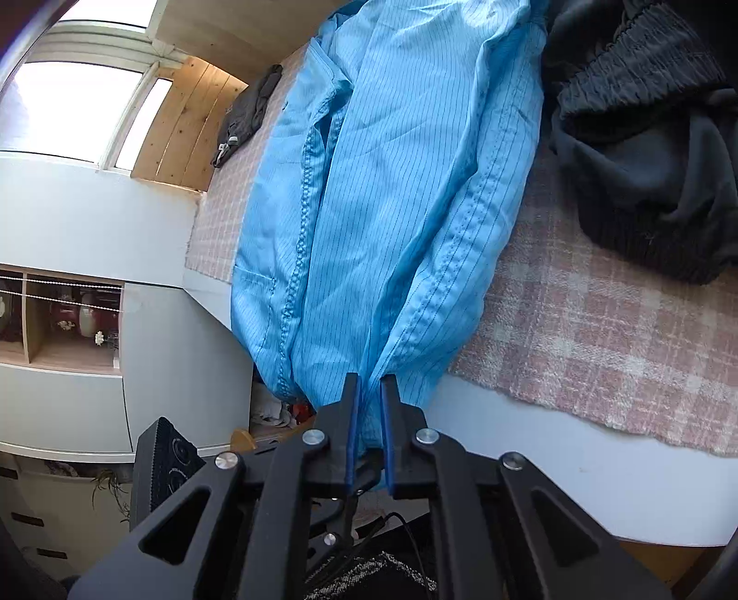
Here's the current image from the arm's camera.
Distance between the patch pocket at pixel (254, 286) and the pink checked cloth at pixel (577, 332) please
37 centimetres
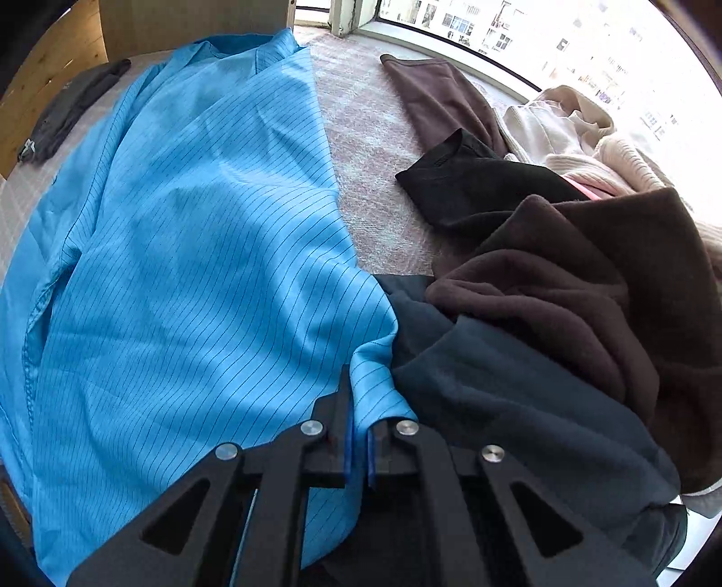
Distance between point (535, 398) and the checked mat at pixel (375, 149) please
22 centimetres
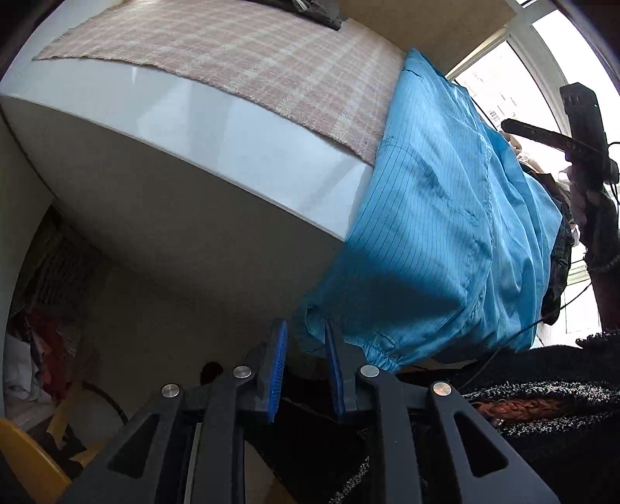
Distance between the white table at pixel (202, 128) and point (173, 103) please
4 centimetres
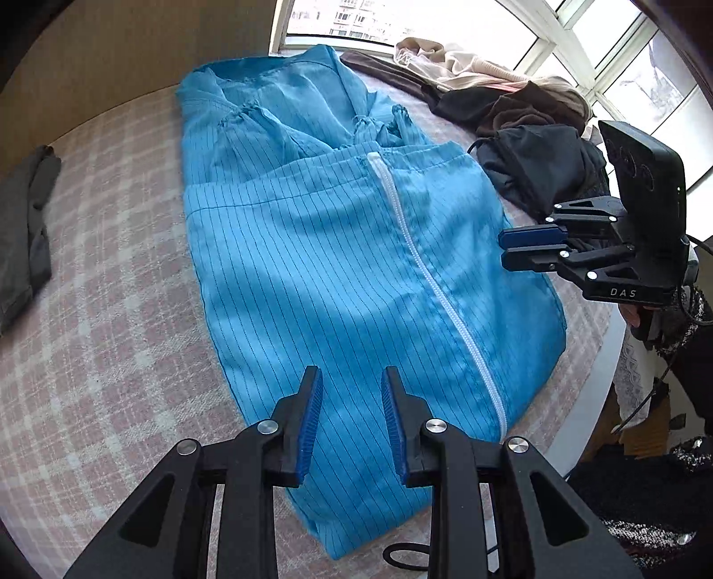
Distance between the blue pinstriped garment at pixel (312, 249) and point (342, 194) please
4 centimetres
